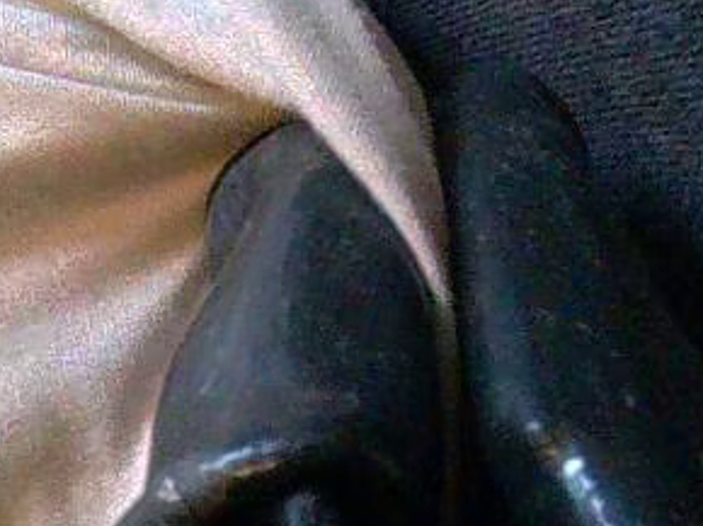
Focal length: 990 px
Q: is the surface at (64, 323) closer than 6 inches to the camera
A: yes
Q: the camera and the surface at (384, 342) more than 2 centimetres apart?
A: yes
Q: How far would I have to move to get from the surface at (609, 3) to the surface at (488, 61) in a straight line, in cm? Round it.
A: Around 1 centimetre.
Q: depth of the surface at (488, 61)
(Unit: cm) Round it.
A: The camera is 9 centimetres from the surface at (488, 61).
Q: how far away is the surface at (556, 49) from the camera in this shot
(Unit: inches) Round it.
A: 3 inches or so.
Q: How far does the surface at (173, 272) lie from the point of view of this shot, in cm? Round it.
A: It's 9 centimetres away.
